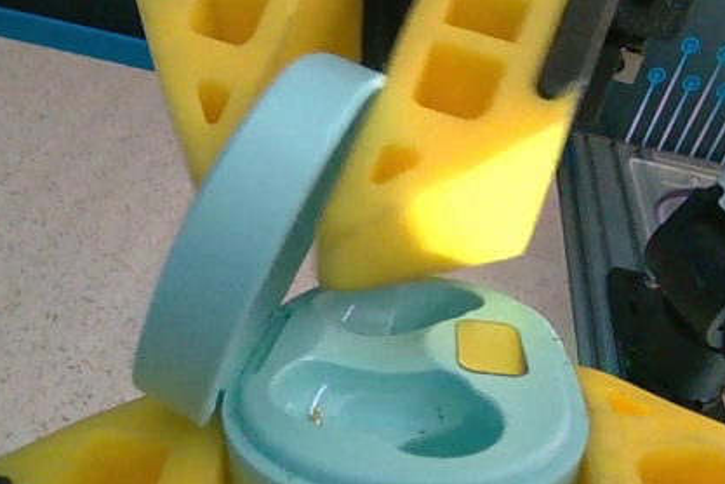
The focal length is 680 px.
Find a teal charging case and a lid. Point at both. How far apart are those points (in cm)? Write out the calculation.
Teal charging case: pixel (405, 427), depth ~ 6.8 cm
Lid: pixel (247, 230), depth ~ 6.5 cm
Difference across the image ~ 2.5 cm
Depth difference = 6.8 - 6.5 = 0.3 cm
Distance = sqrt(difference across the image**2 + depth difference**2) = sqrt(2.5**2 + 0.3**2) = 2.5 cm
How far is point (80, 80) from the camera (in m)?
0.650
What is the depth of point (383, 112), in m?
0.086
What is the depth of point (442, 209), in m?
0.087
